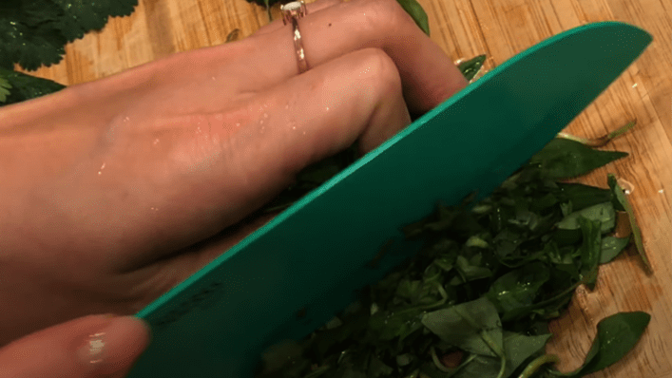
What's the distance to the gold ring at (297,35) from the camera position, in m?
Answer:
About 0.298 meters.
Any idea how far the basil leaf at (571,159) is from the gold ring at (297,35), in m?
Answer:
About 0.085 meters.
